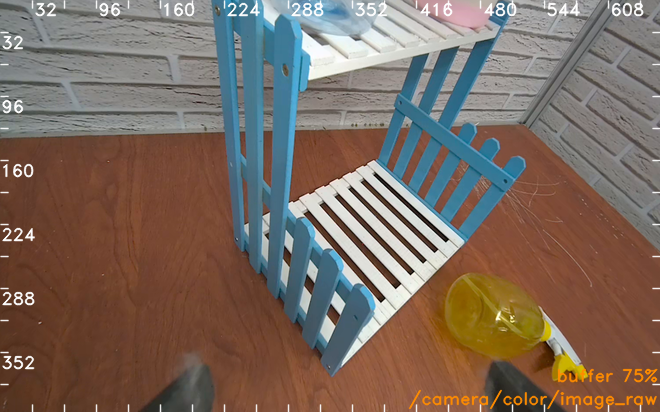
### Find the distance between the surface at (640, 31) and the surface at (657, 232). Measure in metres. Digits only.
0.413

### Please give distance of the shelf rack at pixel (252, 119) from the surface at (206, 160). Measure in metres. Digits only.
0.306

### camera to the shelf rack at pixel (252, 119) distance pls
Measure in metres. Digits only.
0.237

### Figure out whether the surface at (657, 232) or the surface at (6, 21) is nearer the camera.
surface at (6, 21)

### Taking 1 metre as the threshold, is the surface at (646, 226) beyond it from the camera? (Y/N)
N

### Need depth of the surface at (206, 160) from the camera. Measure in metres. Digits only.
0.507

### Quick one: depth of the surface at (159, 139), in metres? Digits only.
0.518

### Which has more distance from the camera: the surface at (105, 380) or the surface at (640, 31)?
surface at (640, 31)

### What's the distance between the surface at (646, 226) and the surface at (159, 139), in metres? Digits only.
1.013

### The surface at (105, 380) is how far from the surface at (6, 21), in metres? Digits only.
0.441

